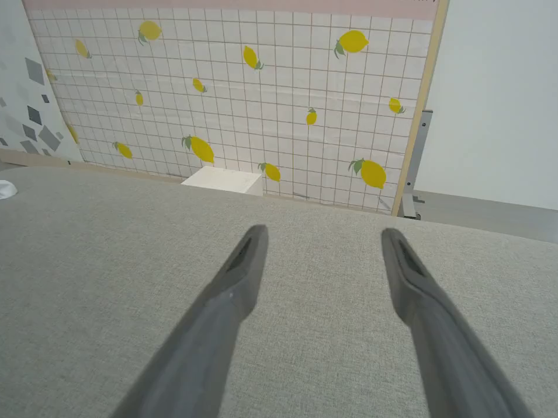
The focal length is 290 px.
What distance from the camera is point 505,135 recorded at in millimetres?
841

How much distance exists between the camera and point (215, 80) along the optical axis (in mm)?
892

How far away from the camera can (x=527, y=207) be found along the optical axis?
933mm

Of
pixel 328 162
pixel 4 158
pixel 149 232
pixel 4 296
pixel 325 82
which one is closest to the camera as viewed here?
pixel 4 296

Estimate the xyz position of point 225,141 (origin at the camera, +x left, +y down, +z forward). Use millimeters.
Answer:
(179, -227, 996)

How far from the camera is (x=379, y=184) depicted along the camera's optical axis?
0.879 m

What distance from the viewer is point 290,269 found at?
30.2 centimetres

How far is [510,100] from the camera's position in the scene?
78.9 cm

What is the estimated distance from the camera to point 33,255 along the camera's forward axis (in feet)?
1.094

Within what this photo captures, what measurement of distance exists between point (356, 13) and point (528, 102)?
0.595 meters

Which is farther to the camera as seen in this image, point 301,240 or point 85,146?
point 85,146

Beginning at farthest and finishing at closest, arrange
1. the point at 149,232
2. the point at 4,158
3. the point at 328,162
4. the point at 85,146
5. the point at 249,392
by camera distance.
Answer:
the point at 4,158 → the point at 85,146 → the point at 328,162 → the point at 149,232 → the point at 249,392

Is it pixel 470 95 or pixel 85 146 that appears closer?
pixel 470 95

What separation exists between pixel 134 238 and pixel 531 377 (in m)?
0.406

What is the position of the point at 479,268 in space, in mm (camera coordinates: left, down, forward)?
(-227, 68, 300)

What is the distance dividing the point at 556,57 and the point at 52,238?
1.190m

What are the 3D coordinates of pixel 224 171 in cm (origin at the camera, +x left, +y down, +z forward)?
(18.9, -13.1, 104.3)

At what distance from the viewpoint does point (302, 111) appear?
84.8 cm

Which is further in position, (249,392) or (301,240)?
(301,240)

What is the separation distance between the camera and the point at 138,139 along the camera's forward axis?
1.121 meters

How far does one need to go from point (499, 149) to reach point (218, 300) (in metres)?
1.113

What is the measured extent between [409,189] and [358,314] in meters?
0.895

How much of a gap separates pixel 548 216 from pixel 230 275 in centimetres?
130.1
